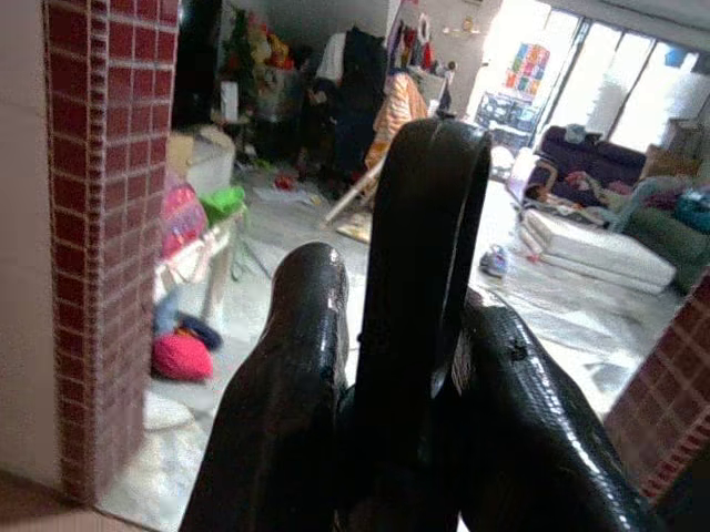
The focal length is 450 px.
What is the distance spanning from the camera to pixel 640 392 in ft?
2.418

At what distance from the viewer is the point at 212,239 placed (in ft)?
3.720

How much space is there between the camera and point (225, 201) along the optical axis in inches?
46.52

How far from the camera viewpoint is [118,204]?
2.156 feet

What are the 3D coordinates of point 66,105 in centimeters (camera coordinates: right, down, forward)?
(-35.4, -19.5, 55.2)

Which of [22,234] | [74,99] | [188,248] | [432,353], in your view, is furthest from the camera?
[188,248]

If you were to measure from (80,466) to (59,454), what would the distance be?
45mm

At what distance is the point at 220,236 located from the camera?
1.189 m

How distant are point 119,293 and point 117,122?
10.88 inches

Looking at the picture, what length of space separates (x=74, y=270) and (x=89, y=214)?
9.5cm

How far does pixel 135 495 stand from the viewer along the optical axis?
89.8 cm

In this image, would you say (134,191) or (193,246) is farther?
(193,246)

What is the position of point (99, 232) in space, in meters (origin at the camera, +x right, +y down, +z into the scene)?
(-0.357, -0.046, 0.629)

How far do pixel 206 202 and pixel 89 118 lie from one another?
23.65 inches

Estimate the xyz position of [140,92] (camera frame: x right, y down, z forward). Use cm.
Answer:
(-30.1, -24.1, 63.1)

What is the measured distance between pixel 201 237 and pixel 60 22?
614 millimetres

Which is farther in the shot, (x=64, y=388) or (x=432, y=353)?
(x=64, y=388)

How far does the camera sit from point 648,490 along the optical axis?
664mm

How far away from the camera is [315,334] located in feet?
0.220

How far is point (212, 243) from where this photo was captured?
114.2cm

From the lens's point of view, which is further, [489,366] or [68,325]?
[68,325]

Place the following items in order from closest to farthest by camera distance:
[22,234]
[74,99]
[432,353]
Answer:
[432,353]
[74,99]
[22,234]
